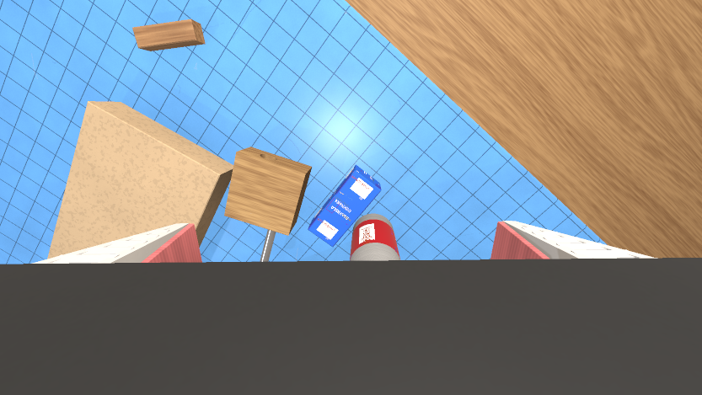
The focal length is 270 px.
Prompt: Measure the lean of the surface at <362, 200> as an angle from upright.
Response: about 90°

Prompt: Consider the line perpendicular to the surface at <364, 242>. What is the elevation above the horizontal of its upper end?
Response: about 0°

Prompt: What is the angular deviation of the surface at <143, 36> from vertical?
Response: about 90°

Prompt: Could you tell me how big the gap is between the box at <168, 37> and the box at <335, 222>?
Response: about 17.0 cm

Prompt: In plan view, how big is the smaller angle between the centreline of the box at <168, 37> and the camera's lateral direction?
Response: about 6°

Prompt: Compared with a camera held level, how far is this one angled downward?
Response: about 71°

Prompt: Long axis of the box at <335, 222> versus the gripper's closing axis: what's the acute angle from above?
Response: about 52°

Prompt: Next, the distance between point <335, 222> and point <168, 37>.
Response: about 21.1 cm

